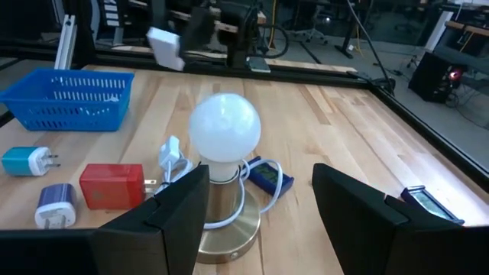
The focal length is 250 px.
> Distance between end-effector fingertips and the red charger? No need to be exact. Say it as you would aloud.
twenty centimetres
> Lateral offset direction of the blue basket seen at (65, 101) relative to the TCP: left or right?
left
